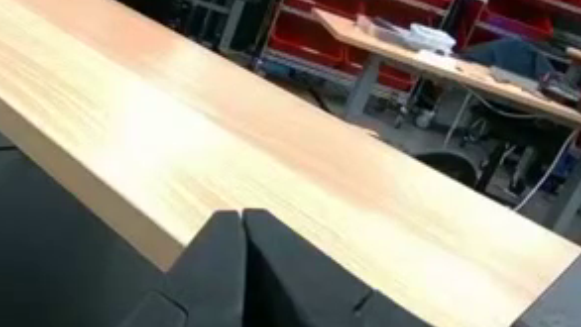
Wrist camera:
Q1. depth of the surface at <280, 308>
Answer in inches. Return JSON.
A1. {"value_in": 3.1}

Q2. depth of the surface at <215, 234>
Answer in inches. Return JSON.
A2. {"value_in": 3.7}

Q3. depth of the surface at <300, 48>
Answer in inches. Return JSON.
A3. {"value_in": 170.3}

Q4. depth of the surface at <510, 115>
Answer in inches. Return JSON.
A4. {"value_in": 127.5}

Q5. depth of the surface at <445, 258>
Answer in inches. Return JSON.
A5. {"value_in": 9.5}

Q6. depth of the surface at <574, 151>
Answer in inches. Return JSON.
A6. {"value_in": 133.0}

